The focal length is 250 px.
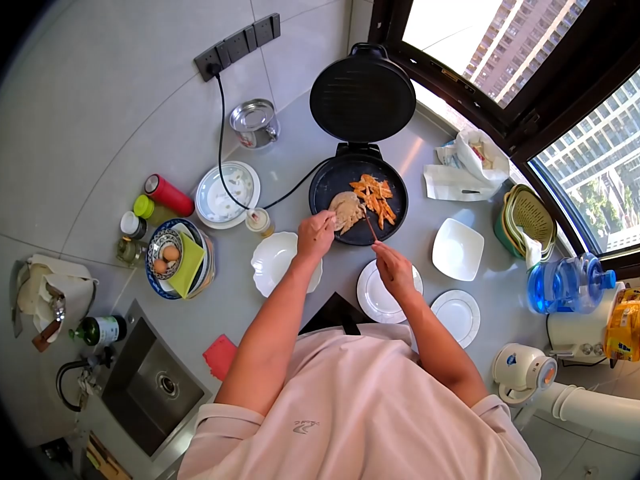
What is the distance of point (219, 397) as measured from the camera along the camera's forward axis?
267 millimetres

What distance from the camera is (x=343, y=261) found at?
2.181ft

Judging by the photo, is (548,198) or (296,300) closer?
(296,300)

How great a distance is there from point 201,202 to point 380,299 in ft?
2.00

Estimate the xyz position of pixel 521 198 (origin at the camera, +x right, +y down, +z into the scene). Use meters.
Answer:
(0.685, -0.146, 0.625)

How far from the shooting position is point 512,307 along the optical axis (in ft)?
2.05

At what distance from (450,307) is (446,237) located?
0.706ft

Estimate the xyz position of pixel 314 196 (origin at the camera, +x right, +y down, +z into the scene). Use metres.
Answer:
(-0.017, -0.124, 0.686)

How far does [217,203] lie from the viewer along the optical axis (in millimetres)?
723

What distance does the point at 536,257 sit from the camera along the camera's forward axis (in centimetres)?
50.0

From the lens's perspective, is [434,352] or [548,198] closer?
[434,352]

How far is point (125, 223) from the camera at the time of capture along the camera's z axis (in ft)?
1.69

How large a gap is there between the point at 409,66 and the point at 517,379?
1107mm

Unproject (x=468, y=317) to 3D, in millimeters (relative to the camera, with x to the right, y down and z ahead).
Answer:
(449, 238, 626)

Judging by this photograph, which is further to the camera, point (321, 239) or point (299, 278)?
point (321, 239)

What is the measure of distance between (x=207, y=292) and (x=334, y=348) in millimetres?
433

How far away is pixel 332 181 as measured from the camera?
0.70 m

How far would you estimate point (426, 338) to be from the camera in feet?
1.46

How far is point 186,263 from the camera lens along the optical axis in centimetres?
58.3

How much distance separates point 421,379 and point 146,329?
0.89m

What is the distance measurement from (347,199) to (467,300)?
1.569 ft
